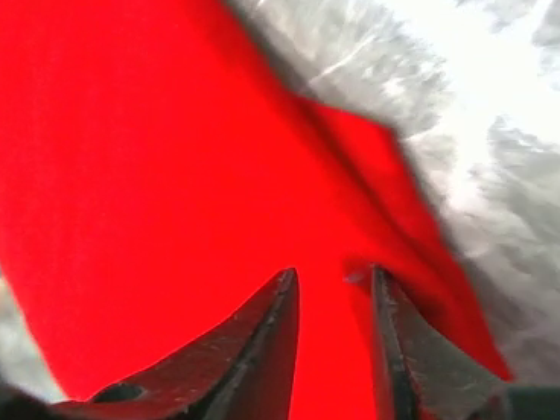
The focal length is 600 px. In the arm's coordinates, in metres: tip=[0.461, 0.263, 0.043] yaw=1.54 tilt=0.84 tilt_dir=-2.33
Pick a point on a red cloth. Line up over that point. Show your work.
Red cloth: at (145, 171)
Where the gripper would land: (360, 269)
Offset right in the picture ~ -0.091 m
Offset up in the picture ~ 0.010 m
Picture right, in the arm's axes = (cos(yaw), sin(yaw)) = (cos(1.54), sin(1.54)) = (0.031, 1.000)
Picture up, in the arm's axes = (-sin(yaw), cos(yaw)) = (-1.000, 0.031)
Move = offset right * picture right + offset up * picture up = -0.091 * (0.031, 1.000) + 0.010 * (-1.000, 0.031) = (-0.013, -0.091) m
Goal = tip + move = (0.461, 0.263) + (-0.013, -0.091) = (0.448, 0.172) m
Distance to move = sqrt((-0.013)**2 + (-0.091)**2) = 0.092 m
Lined up to begin with (within 0.02 m)? 0.092 >= 0.02, so no
